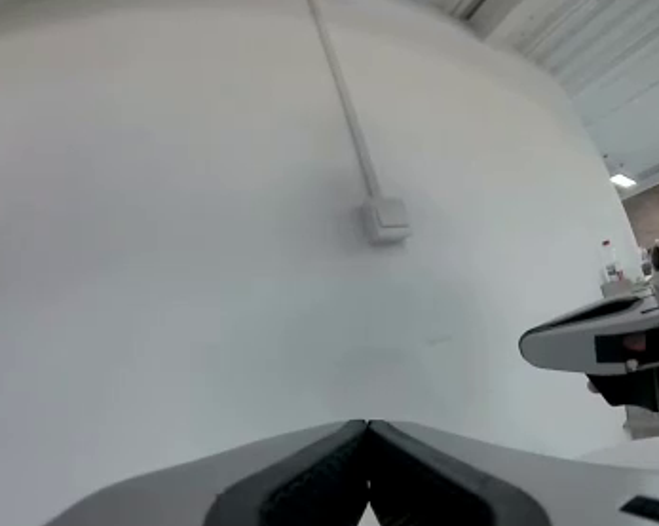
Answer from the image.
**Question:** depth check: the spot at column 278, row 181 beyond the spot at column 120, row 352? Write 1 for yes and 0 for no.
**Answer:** 1

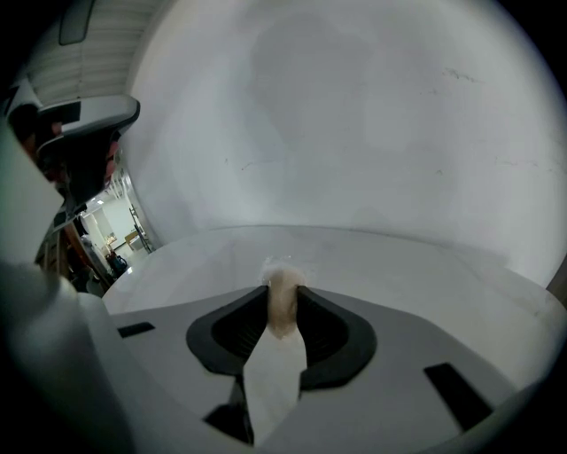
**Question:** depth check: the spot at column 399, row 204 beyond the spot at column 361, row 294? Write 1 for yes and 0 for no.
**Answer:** 1

